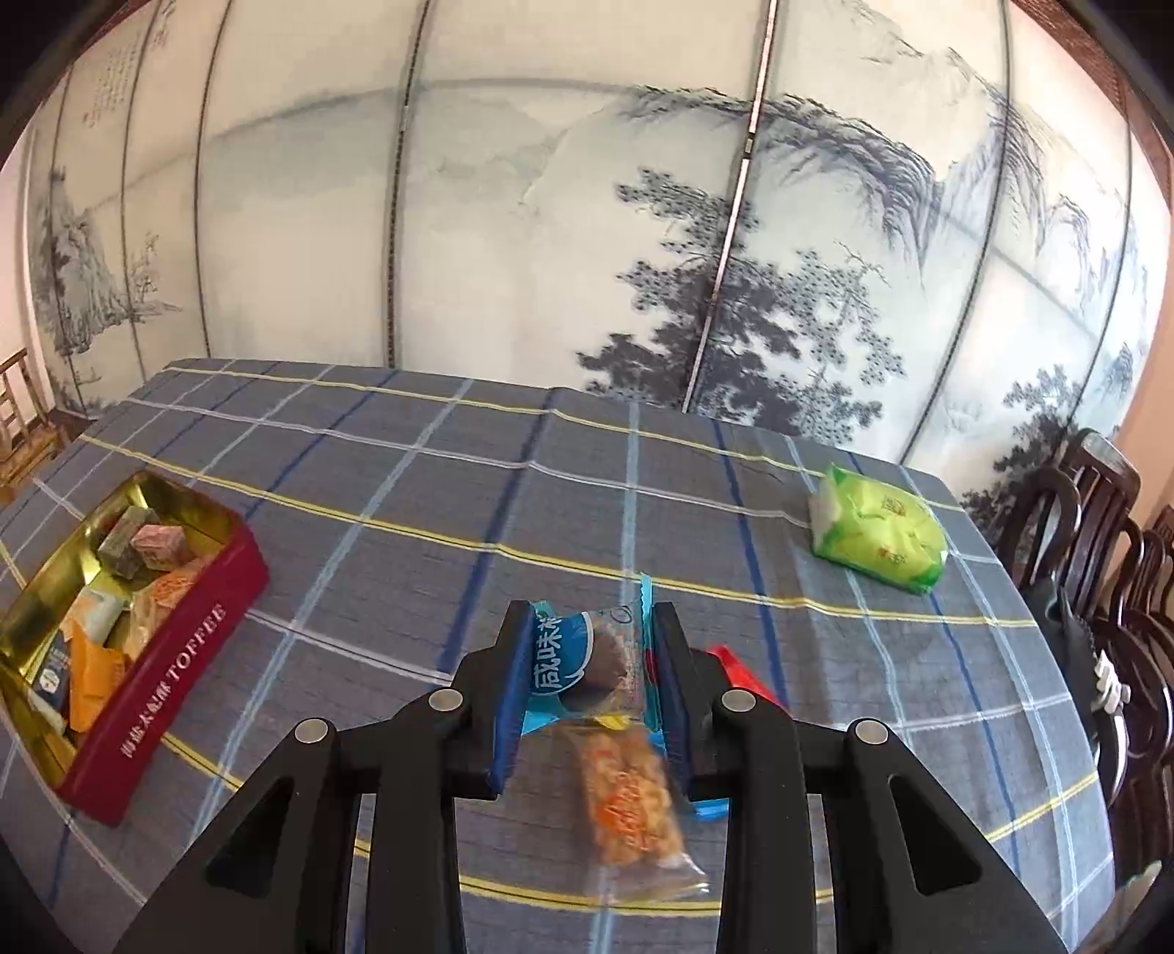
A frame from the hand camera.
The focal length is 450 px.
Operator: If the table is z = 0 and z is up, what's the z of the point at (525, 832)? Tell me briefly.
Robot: It's 0.0 centimetres up.
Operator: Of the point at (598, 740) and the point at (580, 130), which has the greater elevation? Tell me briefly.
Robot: It's the point at (580, 130).
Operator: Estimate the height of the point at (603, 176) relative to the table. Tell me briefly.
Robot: Its height is 27.7 centimetres.
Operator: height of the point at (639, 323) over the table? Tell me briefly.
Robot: It's 6.7 centimetres up.
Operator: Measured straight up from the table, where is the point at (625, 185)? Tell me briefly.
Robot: It's 26.8 centimetres up.
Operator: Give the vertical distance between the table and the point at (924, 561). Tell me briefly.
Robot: Its height is 3.7 centimetres.
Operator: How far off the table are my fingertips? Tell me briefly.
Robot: I'd estimate 12.9 centimetres.
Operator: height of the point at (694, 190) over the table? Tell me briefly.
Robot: It's 28.2 centimetres up.
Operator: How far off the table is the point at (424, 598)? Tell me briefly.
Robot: Its height is 0.0 centimetres.
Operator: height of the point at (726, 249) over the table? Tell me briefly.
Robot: It's 20.6 centimetres up.
